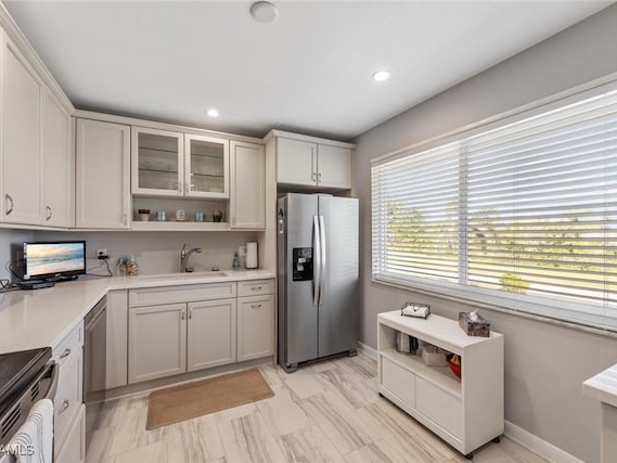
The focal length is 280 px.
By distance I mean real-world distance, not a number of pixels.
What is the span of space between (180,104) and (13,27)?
46.9 inches

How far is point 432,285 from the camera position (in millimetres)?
2488

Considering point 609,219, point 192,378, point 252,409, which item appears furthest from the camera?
point 192,378

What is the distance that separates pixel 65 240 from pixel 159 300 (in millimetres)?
1206

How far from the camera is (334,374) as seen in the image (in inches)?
108

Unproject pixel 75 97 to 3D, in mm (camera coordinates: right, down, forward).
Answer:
(-1987, -1143, 2370)

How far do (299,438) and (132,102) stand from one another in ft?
9.90

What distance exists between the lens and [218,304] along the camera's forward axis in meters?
2.70

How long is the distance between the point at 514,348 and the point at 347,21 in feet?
7.45

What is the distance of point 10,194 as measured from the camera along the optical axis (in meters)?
1.44

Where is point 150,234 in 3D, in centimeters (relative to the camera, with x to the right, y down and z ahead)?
(-170, 4, 300)

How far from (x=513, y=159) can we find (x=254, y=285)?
7.91 feet

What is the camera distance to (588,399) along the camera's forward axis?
1.54m

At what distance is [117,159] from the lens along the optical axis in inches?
102

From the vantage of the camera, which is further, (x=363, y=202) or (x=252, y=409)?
(x=363, y=202)

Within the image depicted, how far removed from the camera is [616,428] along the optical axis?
799 mm

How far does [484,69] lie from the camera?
2044 millimetres

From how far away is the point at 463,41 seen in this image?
5.75 feet

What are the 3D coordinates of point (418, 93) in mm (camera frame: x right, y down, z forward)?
(921, -1160, 2380)

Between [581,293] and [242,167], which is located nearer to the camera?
[581,293]

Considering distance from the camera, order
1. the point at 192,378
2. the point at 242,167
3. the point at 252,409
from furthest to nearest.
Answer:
the point at 242,167, the point at 192,378, the point at 252,409

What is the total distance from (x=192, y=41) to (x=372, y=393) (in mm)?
2929

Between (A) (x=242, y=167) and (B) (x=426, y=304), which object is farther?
(A) (x=242, y=167)
